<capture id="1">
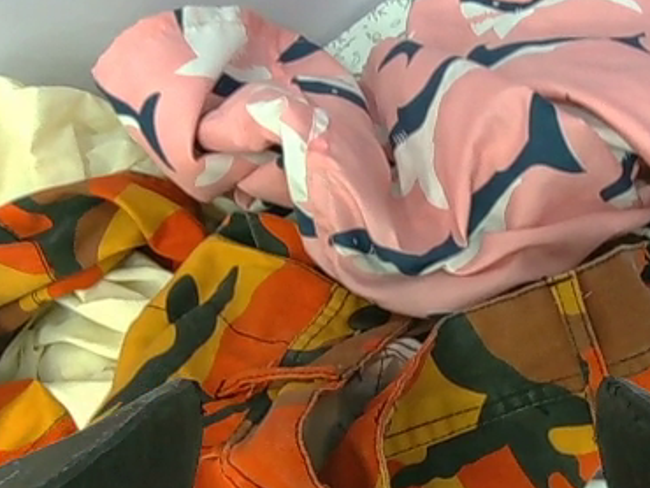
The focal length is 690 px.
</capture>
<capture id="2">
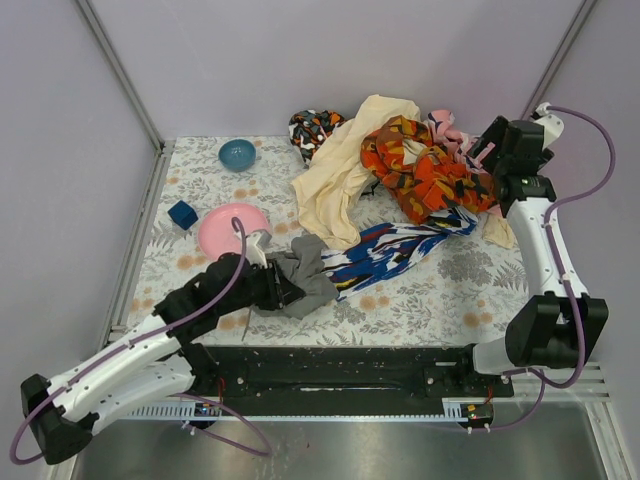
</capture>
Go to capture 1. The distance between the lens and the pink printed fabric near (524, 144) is 28.1 cm.
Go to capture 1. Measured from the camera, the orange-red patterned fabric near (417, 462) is 26.0 cm away.
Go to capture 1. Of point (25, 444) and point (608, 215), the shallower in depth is point (608, 215).
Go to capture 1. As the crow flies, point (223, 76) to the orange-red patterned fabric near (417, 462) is 22.7 cm.
